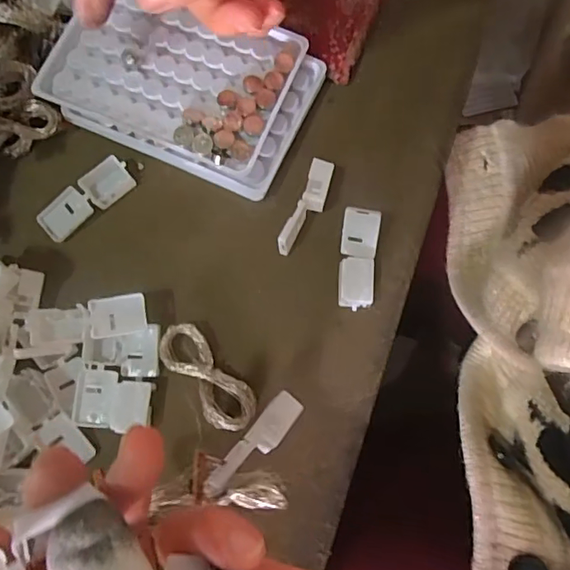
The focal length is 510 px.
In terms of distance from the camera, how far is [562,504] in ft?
0.887

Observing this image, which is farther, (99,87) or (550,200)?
(550,200)

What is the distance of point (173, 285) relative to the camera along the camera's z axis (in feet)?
0.918

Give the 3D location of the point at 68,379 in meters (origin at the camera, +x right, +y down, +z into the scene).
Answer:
(-0.110, 0.048, 0.261)

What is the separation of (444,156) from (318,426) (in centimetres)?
17.1

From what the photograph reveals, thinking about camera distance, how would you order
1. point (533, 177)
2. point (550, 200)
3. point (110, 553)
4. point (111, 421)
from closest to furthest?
point (110, 553), point (111, 421), point (550, 200), point (533, 177)

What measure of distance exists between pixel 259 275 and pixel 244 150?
70 millimetres

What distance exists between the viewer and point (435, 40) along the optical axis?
0.312 m

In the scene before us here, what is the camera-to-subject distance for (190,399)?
10.31 inches

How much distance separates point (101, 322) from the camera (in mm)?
253

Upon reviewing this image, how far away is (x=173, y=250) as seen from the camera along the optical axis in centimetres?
28.4

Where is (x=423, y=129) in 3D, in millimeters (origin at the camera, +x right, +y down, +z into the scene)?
(83, -93, 299)

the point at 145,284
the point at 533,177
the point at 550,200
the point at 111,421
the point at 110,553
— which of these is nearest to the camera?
the point at 110,553

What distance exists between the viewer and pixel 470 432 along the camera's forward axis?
29.2 cm

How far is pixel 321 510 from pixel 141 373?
0.113m

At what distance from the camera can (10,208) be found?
0.290m

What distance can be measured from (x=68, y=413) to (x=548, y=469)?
25.5cm

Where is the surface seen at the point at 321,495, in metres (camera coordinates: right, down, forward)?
(0.018, 0.104, 0.254)

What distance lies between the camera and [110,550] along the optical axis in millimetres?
137

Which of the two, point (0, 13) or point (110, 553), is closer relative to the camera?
point (110, 553)

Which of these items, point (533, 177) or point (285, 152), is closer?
point (285, 152)

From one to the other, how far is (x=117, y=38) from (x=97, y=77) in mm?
28

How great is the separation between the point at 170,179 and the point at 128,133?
0.034 meters
